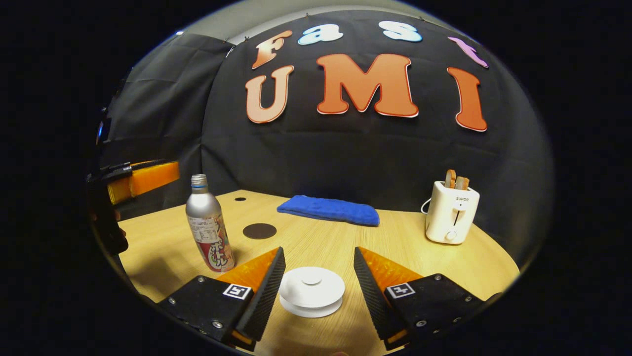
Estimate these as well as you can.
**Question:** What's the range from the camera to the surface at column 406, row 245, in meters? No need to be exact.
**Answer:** 0.35 m.

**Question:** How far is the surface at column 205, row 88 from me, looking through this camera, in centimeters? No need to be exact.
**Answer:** 78 cm.

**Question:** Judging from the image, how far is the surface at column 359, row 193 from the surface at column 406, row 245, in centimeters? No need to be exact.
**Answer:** 33 cm.

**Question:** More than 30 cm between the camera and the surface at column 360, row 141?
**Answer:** Yes.

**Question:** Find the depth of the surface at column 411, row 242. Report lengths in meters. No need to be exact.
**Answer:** 0.36 m.

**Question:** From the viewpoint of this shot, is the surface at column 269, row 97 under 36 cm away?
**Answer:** No.

